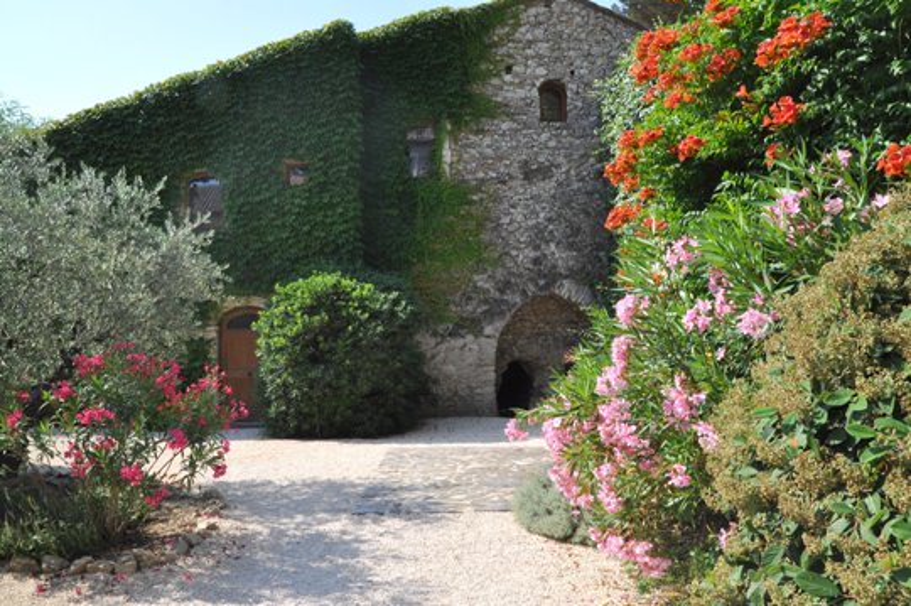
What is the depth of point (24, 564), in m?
4.230
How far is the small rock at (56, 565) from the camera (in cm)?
423.4
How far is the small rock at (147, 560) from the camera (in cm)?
437.1
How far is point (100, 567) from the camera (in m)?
4.230
